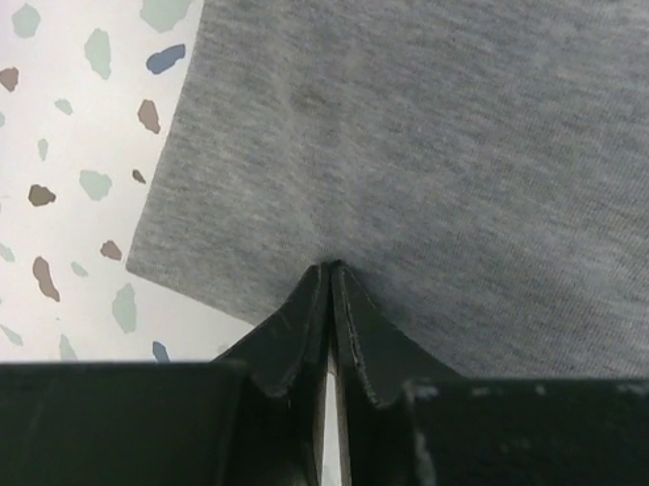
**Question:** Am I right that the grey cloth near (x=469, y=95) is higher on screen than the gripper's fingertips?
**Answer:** yes

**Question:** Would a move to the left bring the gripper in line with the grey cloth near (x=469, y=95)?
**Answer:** no

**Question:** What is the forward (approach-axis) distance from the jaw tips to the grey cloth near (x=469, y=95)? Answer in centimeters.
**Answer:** 2.1

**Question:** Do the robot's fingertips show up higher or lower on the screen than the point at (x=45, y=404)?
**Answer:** higher

